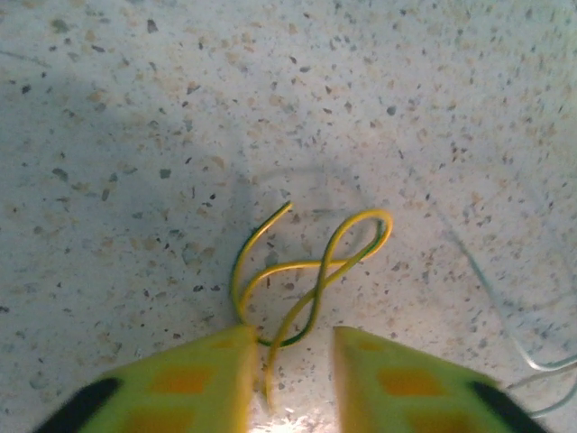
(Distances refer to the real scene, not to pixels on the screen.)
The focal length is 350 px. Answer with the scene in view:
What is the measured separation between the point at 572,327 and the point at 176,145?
0.163 m

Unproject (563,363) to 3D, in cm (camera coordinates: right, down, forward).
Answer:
(10.8, 5.8, 13.7)

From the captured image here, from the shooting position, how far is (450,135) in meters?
0.122

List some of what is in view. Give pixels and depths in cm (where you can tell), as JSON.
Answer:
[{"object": "yellow cable", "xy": [311, 262]}, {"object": "table", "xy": [135, 90], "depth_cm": 9.4}]

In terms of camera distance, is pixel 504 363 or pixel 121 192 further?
pixel 504 363

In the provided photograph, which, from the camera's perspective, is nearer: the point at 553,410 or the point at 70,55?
the point at 70,55

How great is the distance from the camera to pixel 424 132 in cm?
11.9

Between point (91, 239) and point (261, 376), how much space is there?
62 millimetres

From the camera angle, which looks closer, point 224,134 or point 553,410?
point 224,134

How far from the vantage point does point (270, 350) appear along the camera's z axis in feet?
0.344

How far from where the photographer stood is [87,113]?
91 mm

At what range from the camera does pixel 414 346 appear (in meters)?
0.118

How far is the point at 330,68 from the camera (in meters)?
0.109

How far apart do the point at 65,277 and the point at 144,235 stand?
0.072ft

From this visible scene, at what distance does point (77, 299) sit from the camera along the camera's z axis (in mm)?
91

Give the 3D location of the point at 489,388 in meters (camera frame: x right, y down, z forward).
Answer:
(0.036, 0.031, 0.062)

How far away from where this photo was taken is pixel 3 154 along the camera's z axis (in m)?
0.086

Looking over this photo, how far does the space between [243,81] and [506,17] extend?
10.3cm
